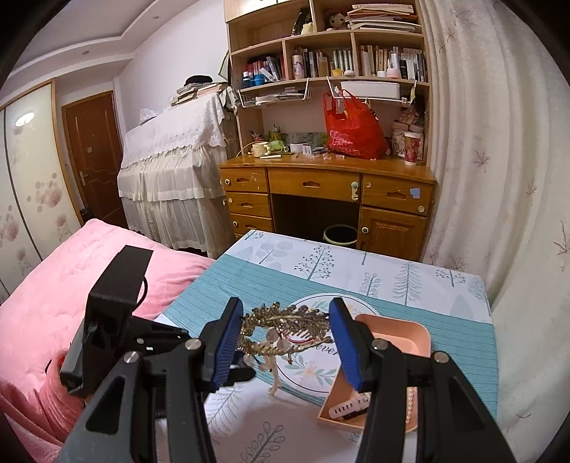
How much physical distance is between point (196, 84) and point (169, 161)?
627 mm

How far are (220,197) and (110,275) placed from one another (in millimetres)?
1407

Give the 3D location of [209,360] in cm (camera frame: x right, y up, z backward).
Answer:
(-2.8, -4.1, -6.7)

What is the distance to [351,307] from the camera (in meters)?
0.379

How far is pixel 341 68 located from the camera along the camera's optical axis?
87.1cm

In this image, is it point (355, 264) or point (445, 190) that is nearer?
point (355, 264)

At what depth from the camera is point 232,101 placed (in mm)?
1134

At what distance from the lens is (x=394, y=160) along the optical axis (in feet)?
3.322

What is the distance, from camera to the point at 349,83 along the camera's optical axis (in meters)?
0.854

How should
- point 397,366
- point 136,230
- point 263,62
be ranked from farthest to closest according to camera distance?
point 136,230, point 263,62, point 397,366

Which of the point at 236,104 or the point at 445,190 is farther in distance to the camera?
the point at 236,104

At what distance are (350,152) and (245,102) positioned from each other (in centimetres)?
71.5

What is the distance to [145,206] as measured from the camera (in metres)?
1.640

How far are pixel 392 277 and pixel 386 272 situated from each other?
0.84 inches

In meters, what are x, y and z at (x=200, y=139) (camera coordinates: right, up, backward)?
(-0.554, 0.691, -1.222)

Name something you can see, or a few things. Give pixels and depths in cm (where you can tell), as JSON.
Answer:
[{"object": "white comb-like clip", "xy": [347, 409], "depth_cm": 19.2}, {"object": "pink bed", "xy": [71, 277]}]

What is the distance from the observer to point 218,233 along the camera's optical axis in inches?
58.48

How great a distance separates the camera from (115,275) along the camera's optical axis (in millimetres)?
110
